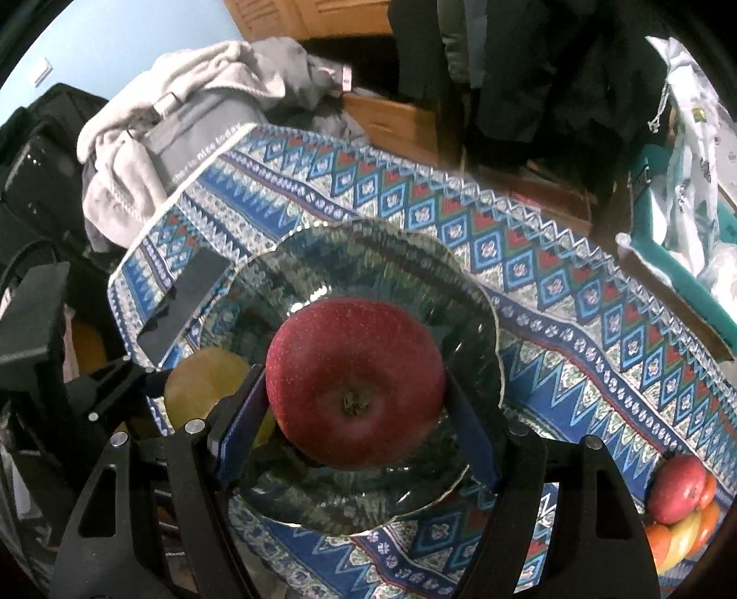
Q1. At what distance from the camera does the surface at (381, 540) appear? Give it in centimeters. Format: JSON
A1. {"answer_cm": 15.2}

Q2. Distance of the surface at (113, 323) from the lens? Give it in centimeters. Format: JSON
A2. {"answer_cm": 32.1}

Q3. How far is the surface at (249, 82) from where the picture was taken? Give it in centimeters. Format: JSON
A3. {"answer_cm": 37.5}

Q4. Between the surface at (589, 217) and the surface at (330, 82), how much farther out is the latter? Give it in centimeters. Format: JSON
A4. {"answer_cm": 19.0}

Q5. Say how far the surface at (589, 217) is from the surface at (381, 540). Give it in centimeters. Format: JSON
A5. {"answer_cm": 63.5}

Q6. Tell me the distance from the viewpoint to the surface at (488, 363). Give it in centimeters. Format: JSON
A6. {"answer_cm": 15.9}

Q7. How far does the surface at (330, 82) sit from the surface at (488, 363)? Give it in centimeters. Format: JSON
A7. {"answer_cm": 78.8}

